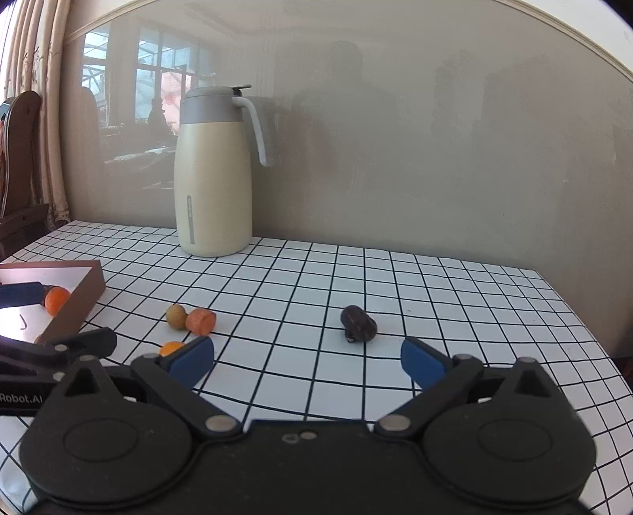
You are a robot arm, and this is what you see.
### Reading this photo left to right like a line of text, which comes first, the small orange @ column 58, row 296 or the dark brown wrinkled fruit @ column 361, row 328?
the small orange

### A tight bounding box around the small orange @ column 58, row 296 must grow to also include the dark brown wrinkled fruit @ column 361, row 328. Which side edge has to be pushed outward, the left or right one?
right

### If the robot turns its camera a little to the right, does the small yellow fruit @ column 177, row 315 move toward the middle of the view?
no

